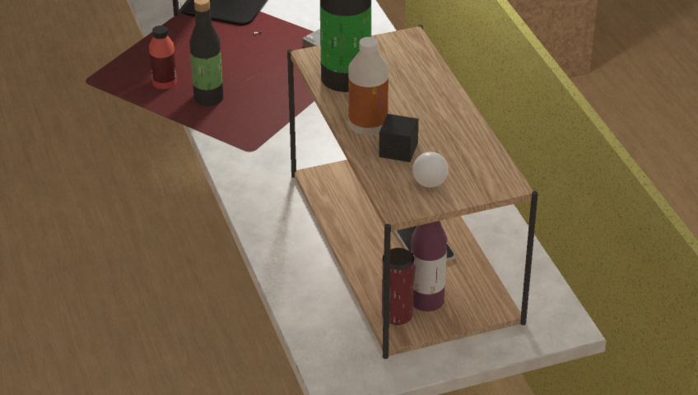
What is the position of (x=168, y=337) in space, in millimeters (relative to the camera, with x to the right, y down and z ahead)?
(-426, 331, 3789)

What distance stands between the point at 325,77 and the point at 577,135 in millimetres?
581

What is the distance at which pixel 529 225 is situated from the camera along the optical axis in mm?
2603

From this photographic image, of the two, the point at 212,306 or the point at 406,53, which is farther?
the point at 212,306

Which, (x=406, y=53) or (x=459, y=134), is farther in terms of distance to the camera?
(x=406, y=53)

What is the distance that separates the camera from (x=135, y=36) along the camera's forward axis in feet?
15.71

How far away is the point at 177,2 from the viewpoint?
3.27 m

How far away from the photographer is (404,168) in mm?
2615

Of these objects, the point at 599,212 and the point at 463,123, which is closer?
the point at 463,123

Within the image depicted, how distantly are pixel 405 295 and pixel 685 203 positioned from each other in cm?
169.1

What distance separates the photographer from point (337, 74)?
2.76 meters

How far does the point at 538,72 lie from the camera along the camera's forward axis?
321.7 cm

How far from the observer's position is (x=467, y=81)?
3629 mm

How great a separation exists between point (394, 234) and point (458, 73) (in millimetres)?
856

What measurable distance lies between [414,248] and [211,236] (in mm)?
1471

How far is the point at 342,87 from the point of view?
277.6 centimetres

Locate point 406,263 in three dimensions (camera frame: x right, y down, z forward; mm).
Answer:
(94, 109, 2641)
